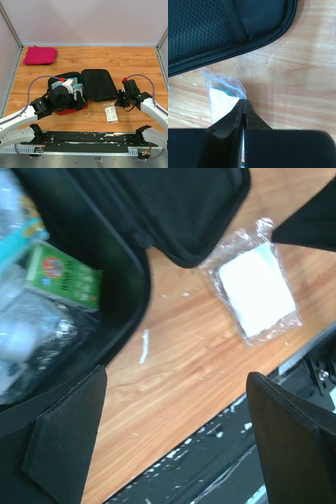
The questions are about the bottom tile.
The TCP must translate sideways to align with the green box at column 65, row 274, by 84 mm left.
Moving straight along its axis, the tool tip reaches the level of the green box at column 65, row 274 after 98 mm.
